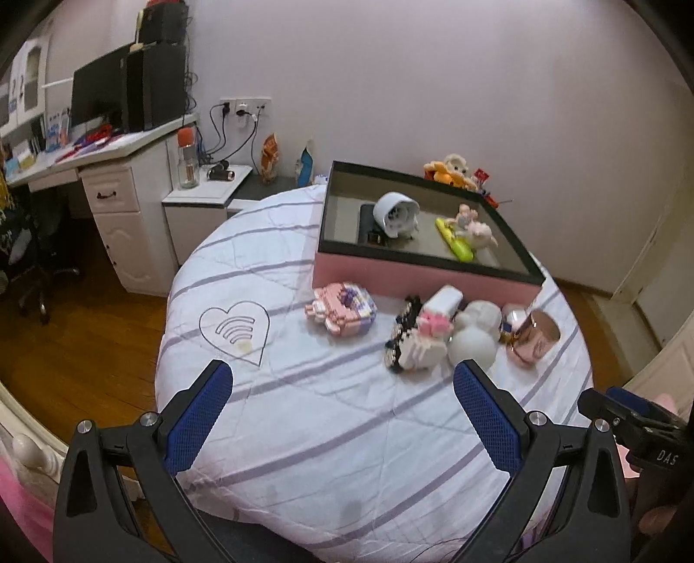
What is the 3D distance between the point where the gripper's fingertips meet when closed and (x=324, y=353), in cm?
9.2

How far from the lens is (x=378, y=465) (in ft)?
0.510

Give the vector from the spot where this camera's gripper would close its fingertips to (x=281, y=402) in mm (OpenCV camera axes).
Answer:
(-43, 53, 50)

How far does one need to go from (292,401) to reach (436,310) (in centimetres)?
14.0

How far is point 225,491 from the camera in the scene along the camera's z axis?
0.436 feet

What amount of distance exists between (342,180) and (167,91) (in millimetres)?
984

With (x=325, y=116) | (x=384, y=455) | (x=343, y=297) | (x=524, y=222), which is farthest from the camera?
(x=524, y=222)

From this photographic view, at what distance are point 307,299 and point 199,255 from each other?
0.144 meters

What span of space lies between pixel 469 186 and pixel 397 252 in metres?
0.953

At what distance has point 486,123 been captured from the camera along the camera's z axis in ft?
3.251

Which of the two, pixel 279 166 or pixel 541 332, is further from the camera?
pixel 279 166

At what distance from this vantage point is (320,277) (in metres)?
0.265

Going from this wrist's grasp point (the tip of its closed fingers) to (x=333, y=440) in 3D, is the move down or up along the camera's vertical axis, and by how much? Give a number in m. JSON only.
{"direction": "down", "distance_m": 0.075}

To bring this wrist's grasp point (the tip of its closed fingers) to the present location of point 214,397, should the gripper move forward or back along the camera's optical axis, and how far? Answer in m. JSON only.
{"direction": "back", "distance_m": 0.041}

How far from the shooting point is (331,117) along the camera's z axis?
103.3cm

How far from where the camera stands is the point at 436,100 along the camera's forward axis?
0.950 metres

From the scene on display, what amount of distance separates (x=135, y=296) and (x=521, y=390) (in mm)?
1462

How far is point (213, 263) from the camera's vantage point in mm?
272

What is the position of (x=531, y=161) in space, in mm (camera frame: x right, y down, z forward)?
(1063, -689, 1086)

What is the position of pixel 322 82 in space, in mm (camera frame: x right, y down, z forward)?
(-78, -882, 917)

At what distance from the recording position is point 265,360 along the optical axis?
0.204 meters

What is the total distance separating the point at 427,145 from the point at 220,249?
1.174m

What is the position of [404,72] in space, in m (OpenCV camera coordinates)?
(0.280, -0.927, 0.871)

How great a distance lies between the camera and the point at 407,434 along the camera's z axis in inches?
6.92

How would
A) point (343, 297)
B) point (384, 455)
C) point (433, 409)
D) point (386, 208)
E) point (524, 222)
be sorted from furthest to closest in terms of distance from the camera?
point (524, 222)
point (386, 208)
point (343, 297)
point (433, 409)
point (384, 455)

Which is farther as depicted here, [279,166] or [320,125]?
[279,166]

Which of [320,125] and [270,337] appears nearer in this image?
[270,337]
